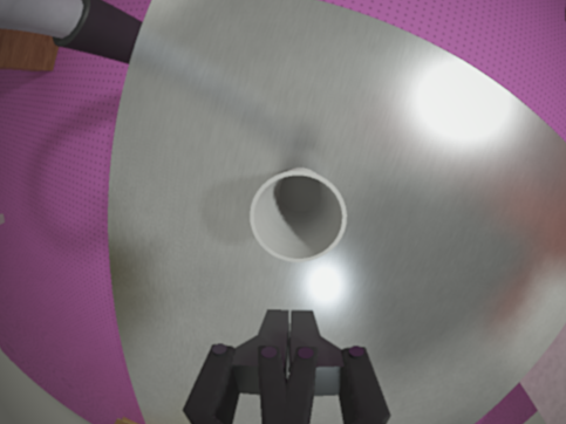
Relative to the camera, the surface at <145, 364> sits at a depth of 408 millimeters.
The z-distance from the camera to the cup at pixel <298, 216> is 271 millimeters.
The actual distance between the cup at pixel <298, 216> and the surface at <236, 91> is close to 148 millimeters.
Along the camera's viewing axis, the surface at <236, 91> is 251 millimeters out.
